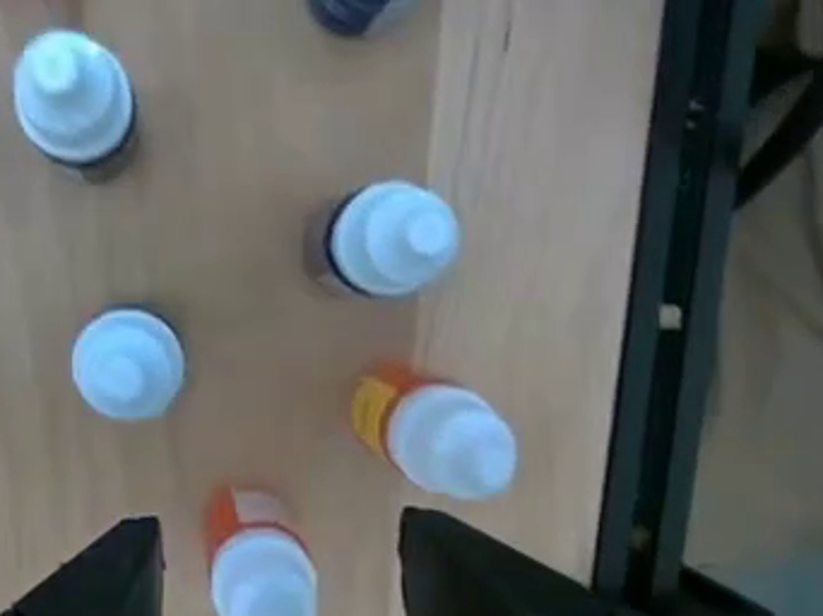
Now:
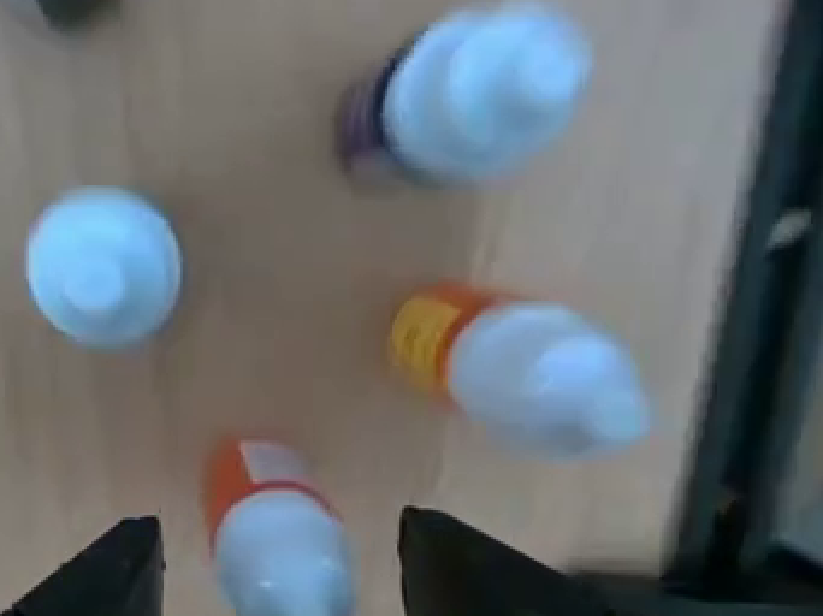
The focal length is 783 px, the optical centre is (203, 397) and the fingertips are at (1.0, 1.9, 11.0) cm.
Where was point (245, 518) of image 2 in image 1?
[235, 550]
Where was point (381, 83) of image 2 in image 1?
[329, 227]
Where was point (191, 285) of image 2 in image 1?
[192, 374]
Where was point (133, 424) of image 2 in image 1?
[150, 478]
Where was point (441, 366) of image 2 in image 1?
[384, 432]
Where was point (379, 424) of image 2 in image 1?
[344, 476]
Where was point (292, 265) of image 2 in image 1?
[272, 354]
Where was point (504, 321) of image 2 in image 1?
[423, 399]
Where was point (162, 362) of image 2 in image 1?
[172, 430]
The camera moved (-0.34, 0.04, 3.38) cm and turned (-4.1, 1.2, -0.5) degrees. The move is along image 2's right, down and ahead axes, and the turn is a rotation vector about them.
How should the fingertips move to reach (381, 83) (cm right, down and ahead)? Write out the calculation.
Same point in image 1: (329, 227)
Lens distortion: small
Without the rotation = (329, 227) rotated by (4.1, -1.2, 0.5) degrees = (316, 169)
Shift in y = 169 - 83 = 86 px
Pixels from centre = 169 - 397 = -228 px
Depth = (focal length * move down - pixels from centre * move ahead) / shift = (783 * 0.04 - (-228) * 3.38) / 86 = (31.32 - (-770.64)) / 86 = 801.96 / 86 = 9.3 cm
Right of the camera = (x - centre x) * depth / focal length = (381 - 203) * 9.3 / 783 = 2.1 cm
Down from the camera = (y - centre y) * depth / focal length = (83 - 397) * 9.3 / 783 = -3.7 cm
From the fingertips = (right, down, depth) - fingertips = (2.1, -3.7, 9.3) - (1.0, 1.9, 11.0) = (1.1, -5.6, -1.7) cm
Between the fingers? no
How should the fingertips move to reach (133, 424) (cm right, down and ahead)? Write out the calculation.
Same point in image 1: (150, 478)
Lens distortion: small
Without the rotation = (150, 478) rotated by (4.1, -1.2, 0.5) degrees = (133, 421)
Shift in y = 421 - 424 = -3 px, too small to triangulate
Estimated depth ≈ 12.7 cm
Right of the camera = (x - centre x) * depth / focal length = (133 - 203) * 12.7 / 783 = -1.1 cm
Down from the camera = (y - centre y) * depth / focal length = (424 - 397) * 12.7 / 783 = 0.4 cm
From the fingertips = (right, down, depth) - fingertips = (-1.1, 0.4, 12.7) - (1.0, 1.9, 11.0) = (-2.1, -1.5, 1.7) cm
Between the fingers? no
